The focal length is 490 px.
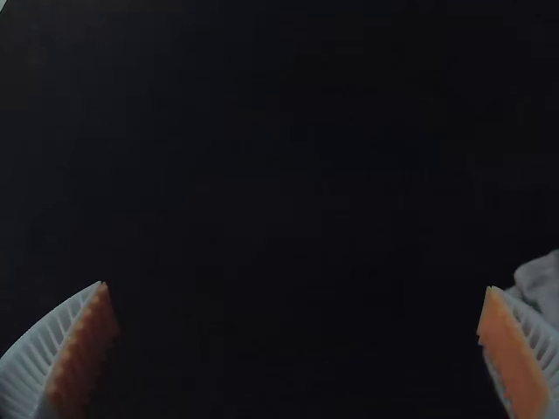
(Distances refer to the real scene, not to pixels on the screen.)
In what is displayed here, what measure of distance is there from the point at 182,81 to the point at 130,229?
0.359ft

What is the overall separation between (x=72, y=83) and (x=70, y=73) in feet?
0.043

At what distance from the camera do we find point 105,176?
25.6 cm

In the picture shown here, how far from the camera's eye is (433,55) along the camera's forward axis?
0.317 m

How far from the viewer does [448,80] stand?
30.3 centimetres

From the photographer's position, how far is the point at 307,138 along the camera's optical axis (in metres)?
0.273

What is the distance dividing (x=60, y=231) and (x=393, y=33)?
0.264 m

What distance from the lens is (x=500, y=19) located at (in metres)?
0.354

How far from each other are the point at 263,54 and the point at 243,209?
0.401 ft

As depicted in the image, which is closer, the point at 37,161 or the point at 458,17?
the point at 37,161

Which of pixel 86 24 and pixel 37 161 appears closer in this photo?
pixel 37 161

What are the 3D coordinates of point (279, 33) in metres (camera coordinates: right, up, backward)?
(-0.015, 0.132, -0.323)

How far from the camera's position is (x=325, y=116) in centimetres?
28.2

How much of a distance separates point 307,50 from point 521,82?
16.0 cm

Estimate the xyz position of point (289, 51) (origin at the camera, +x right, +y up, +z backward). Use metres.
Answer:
(-0.008, 0.114, -0.313)

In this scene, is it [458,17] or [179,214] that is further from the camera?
[458,17]

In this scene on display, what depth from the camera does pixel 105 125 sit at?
0.276 meters

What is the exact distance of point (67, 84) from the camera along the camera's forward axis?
11.71 inches

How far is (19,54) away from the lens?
0.321 m

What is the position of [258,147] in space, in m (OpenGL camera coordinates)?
(-0.024, 0.040, -0.268)

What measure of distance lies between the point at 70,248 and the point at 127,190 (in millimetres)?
46
